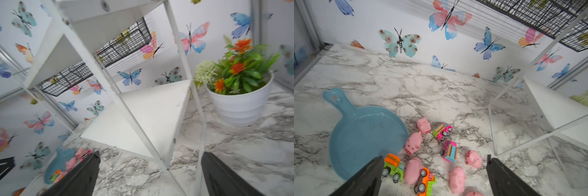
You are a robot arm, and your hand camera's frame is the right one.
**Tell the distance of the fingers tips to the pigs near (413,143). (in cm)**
16.7 centimeters

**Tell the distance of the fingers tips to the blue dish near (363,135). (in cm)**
21.7 centimeters

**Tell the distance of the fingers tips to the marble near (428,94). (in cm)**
30.6 centimeters

